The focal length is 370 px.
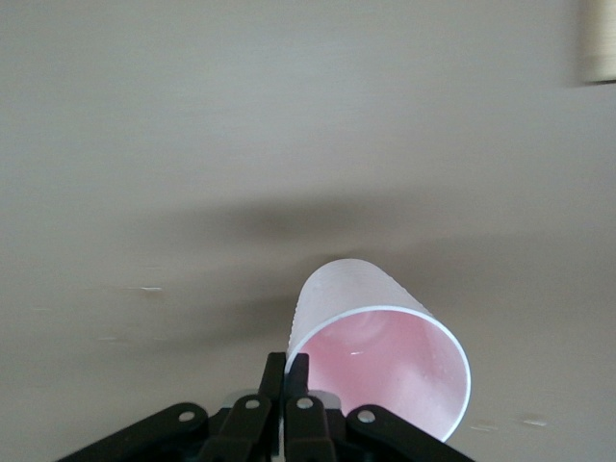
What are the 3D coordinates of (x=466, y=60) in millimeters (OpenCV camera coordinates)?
(105, -118, 250)

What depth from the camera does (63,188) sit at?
0.251 m

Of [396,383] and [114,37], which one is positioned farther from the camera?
[114,37]

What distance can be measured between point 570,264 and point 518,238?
50 millimetres

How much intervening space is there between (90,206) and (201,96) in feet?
0.353

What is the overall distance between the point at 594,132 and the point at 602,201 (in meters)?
0.052

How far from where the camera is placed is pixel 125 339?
0.913ft

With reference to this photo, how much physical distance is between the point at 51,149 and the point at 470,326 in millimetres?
329

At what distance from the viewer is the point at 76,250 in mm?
261

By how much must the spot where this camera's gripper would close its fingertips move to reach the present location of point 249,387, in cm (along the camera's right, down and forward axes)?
(-3.8, 5.8, 12.9)

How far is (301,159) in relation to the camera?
0.257m

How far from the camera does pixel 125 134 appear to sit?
246 millimetres

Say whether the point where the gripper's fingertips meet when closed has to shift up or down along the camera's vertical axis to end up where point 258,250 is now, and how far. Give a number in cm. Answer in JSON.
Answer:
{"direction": "up", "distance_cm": 5.1}

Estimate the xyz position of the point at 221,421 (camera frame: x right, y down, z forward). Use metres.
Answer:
(-0.028, 0.058, 0.116)

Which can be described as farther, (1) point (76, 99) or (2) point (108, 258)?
(2) point (108, 258)

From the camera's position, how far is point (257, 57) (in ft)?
0.791

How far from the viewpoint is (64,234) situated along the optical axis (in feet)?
0.848

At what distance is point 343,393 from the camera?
0.665 ft

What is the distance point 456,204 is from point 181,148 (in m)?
0.198

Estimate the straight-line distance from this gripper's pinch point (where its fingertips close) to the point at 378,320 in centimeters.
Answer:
10.2

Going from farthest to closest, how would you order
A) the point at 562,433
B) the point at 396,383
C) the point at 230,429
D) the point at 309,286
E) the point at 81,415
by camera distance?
1. the point at 562,433
2. the point at 81,415
3. the point at 309,286
4. the point at 396,383
5. the point at 230,429

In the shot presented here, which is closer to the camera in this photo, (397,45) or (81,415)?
(397,45)

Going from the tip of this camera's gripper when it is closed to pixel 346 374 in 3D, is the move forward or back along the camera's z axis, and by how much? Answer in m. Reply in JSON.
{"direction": "forward", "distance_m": 0.054}

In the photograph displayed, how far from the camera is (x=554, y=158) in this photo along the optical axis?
0.268 m

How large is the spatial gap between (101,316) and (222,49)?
0.679 feet

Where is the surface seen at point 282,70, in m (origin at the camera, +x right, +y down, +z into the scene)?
(-0.019, -0.108, 0.244)

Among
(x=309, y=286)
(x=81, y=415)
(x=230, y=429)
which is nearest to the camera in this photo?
(x=230, y=429)
